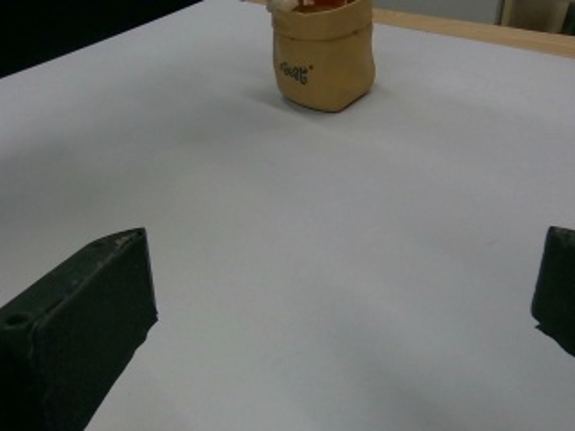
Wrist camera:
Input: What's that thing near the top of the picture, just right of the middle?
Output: A tan pouch-like container
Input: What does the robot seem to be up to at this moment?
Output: Possibly reaching toward something, gripper open
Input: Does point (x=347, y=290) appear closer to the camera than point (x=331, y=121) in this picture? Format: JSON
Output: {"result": true}
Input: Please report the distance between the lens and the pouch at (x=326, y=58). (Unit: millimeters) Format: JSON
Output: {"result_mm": 281}
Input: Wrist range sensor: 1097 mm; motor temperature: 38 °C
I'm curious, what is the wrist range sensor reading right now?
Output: The wrist range sensor reads 1097 mm.
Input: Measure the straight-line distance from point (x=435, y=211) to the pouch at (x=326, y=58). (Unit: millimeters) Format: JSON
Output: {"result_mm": 141}
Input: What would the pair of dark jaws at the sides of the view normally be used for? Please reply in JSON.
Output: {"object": "gripper jaws", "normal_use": "grasping and holding objects"}
